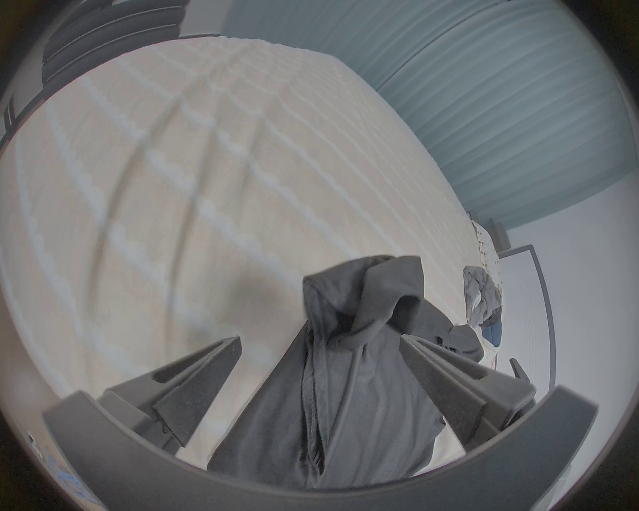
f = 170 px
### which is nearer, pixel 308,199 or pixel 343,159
Going with pixel 308,199.

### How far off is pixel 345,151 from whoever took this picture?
It's 28.6 cm away.

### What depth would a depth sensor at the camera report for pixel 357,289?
19.2 cm.

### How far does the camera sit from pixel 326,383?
Depth: 14.4 cm.

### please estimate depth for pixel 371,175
Depth: 30.9 cm.

